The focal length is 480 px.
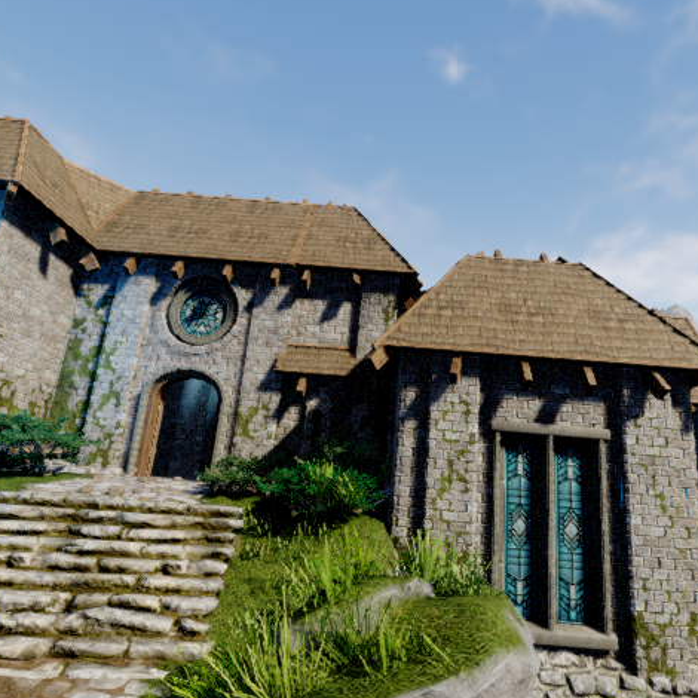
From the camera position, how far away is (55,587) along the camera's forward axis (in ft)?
22.7

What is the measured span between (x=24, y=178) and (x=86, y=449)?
6.44 metres

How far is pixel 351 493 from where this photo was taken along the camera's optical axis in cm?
860

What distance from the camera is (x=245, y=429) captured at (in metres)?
12.4

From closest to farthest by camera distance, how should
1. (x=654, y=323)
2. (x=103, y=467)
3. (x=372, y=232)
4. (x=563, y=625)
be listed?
(x=563, y=625) → (x=654, y=323) → (x=103, y=467) → (x=372, y=232)

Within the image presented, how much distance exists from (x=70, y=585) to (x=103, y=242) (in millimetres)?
9912

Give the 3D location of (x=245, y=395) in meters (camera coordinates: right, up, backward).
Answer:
(-2.64, -1.25, -12.63)

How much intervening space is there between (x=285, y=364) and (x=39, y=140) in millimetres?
9339

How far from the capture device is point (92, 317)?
1374 cm

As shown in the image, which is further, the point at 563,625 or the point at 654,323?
the point at 654,323

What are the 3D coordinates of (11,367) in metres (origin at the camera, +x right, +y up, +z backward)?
(-7.79, -0.46, -11.72)

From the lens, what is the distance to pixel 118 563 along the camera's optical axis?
7.26m

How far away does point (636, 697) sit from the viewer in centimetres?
747

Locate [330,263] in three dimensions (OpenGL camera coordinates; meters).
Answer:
(-0.45, 2.33, -13.31)

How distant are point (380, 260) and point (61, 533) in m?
9.55

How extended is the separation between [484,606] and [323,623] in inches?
69.1

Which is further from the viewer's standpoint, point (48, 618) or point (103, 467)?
point (103, 467)

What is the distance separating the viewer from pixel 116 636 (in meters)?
6.20

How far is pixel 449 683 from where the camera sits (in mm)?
3792

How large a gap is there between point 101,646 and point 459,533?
18.7 ft

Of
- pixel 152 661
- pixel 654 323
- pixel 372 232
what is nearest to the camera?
pixel 152 661

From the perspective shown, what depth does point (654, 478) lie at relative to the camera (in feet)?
28.1

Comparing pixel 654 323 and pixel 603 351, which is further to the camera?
pixel 654 323
